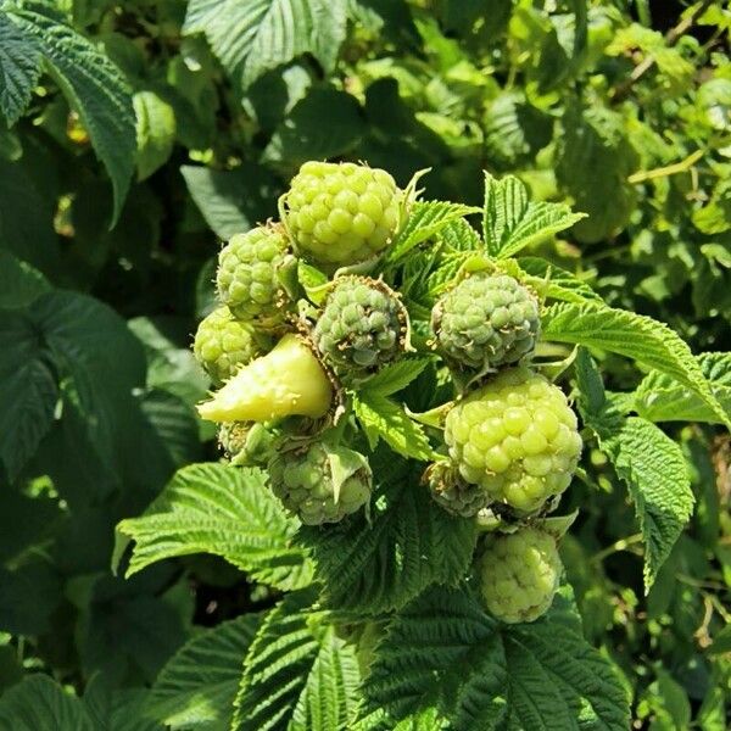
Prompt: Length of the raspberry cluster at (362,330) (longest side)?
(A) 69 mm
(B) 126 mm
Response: A

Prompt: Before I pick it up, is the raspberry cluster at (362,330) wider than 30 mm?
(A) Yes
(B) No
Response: A

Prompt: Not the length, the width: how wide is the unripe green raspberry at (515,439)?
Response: 19 mm

